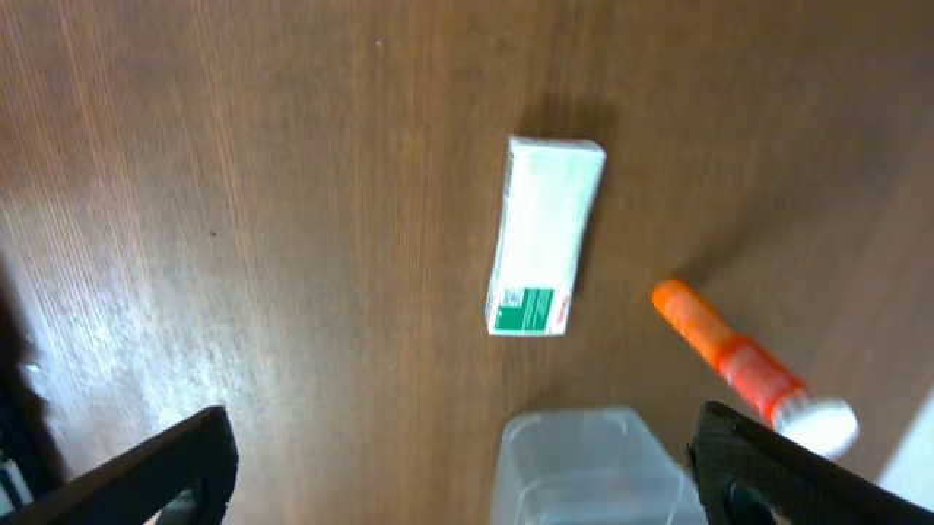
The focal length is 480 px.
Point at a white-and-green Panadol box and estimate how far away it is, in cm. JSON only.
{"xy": [552, 166], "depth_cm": 25.7}
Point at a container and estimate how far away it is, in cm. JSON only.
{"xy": [588, 473], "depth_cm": 31.0}
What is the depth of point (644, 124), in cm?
28.7
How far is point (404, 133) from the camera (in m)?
0.267
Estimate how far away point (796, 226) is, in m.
0.337
